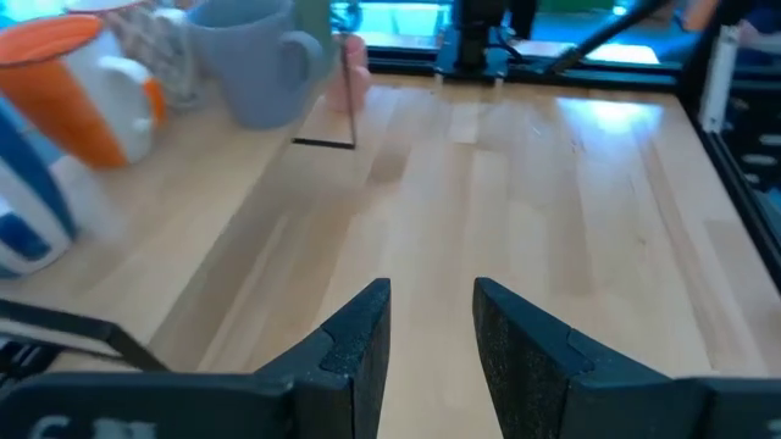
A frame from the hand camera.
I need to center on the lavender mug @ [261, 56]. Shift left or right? left
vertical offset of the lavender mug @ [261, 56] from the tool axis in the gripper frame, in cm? 7.4 cm up
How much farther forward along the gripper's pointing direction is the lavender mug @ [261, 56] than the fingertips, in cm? 25.5 cm
